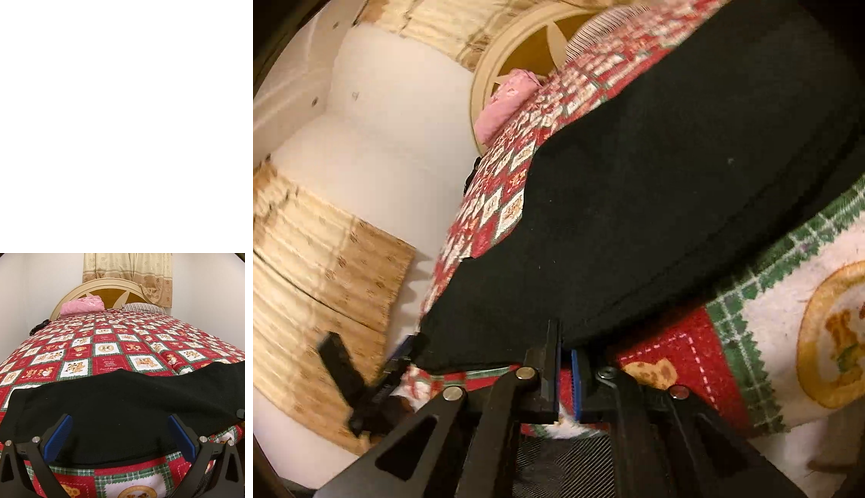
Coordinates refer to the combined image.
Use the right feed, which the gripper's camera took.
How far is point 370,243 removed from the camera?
126.2cm

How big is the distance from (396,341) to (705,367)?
5.584ft

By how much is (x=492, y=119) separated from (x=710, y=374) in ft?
5.401

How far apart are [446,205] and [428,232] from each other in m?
0.375

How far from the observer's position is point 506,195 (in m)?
0.407

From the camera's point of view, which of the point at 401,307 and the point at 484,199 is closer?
the point at 484,199

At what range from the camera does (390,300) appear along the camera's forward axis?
1.247 metres

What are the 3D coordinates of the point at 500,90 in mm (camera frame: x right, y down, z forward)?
(-409, -1162, 1233)

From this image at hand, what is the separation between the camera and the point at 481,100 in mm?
1471

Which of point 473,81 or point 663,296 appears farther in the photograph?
point 473,81

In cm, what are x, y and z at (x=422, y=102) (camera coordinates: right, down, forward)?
(-121.8, -141.7, 142.7)

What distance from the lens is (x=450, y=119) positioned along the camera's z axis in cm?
160.0

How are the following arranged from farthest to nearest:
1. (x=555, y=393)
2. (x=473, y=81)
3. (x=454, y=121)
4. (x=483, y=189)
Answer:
(x=454, y=121), (x=473, y=81), (x=483, y=189), (x=555, y=393)

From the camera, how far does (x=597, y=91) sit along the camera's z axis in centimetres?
30.3

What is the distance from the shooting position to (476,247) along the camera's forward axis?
413 millimetres

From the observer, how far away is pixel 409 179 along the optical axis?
5.814ft

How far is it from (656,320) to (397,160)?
2525 millimetres
